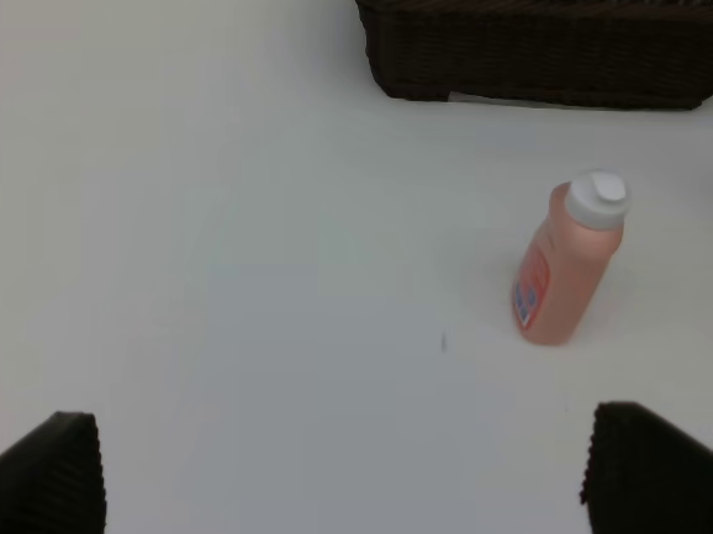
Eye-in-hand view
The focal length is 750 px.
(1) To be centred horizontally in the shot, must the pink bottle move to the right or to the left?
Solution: left
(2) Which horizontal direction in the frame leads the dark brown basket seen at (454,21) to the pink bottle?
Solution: right
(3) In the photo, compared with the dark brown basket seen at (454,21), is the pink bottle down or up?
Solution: down
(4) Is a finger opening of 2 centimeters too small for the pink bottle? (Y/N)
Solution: Y
